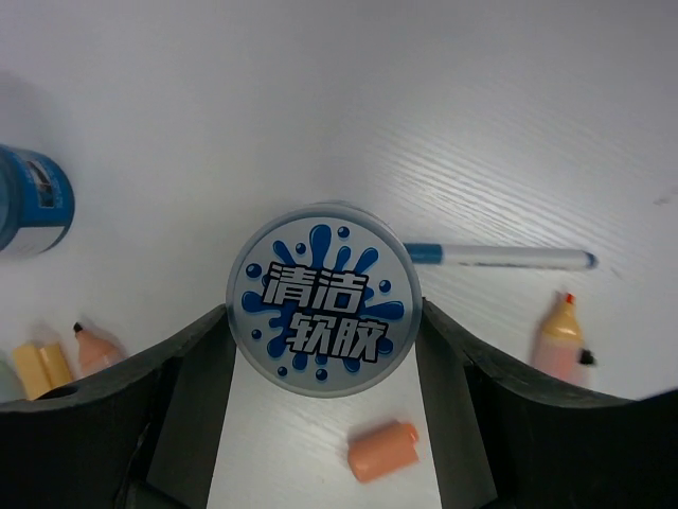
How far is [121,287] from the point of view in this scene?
25.5 centimetres

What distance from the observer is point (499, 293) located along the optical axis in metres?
0.26

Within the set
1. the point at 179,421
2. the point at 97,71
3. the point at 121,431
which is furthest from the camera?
the point at 97,71

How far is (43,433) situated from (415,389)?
0.23 meters

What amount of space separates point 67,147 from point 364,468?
262 millimetres

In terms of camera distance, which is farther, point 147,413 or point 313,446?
point 313,446

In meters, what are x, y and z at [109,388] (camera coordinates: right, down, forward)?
(-0.043, 0.024, 0.077)

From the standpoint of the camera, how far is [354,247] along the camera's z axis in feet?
0.43

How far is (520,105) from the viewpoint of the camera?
251 mm

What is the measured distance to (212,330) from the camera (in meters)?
0.12

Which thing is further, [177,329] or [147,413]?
[177,329]

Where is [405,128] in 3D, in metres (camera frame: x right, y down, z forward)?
(0.038, -0.077, 0.251)

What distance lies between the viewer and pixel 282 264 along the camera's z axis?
5.20 inches

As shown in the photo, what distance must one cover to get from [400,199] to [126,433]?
20.7cm

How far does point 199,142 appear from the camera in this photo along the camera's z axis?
24.9cm

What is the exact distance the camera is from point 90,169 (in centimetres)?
25.0

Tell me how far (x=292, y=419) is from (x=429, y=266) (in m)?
0.13
